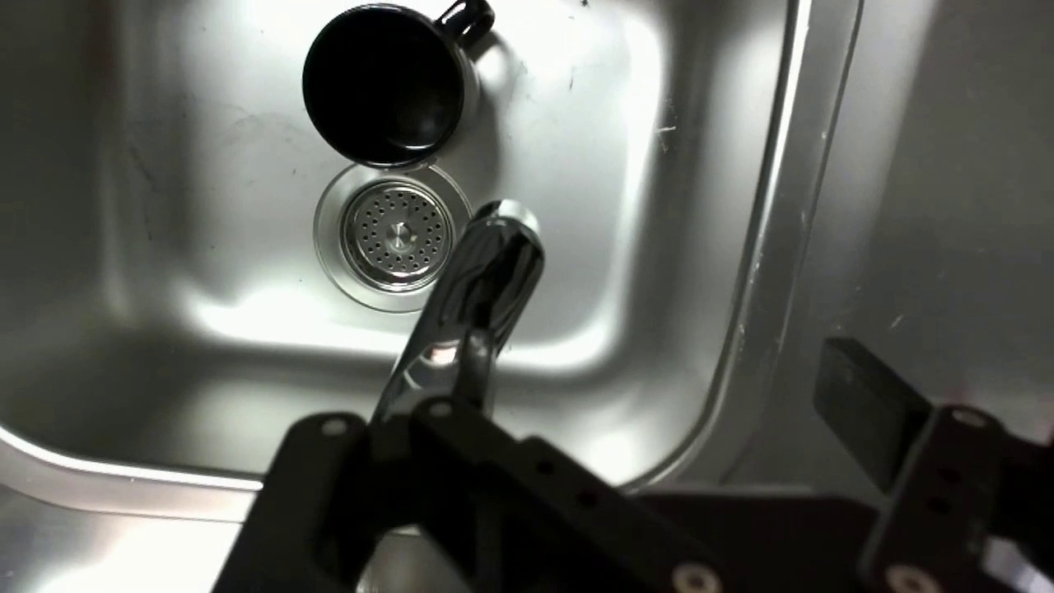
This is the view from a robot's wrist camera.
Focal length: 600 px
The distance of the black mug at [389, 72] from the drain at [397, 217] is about twelve centimetres.
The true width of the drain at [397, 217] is eight centimetres.
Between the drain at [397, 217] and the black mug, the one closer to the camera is the black mug.
